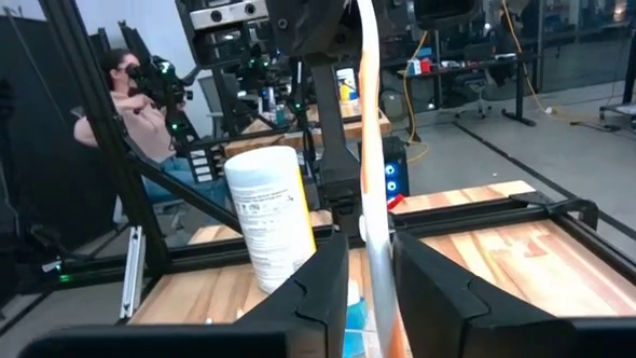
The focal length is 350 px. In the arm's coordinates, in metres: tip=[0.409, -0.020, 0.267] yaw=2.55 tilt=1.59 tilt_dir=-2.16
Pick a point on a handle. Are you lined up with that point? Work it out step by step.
Handle: pixel (372, 216)
Where the gripper would land if it went straight down: (379, 266)
Error right in the image: about 0.000 m
Error up in the image: about 0.009 m
Image right, in the arm's axes = (cos(yaw), sin(yaw)) = (cos(2.55), sin(2.55)) = (-0.830, 0.558)
Image up, in the arm's axes = (-sin(yaw), cos(yaw)) = (-0.558, -0.830)
Move = error right * image right + error up * image up = 0.000 * (-0.830, 0.558) + 0.009 * (-0.558, -0.830) = (-0.005, -0.007) m
New position = tip + move = (0.409, -0.020) + (-0.005, -0.007) = (0.404, -0.027) m
Distance to move = sqrt((-0.005)^2 + (-0.007)^2) = 0.009 m
Lined up (within 0.02 m)? 0.009 < 0.02, so yes
